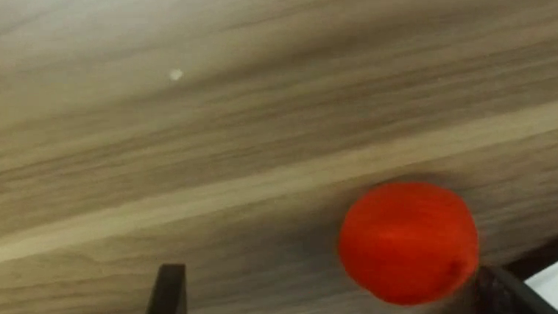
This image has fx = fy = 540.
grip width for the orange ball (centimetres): 4.3
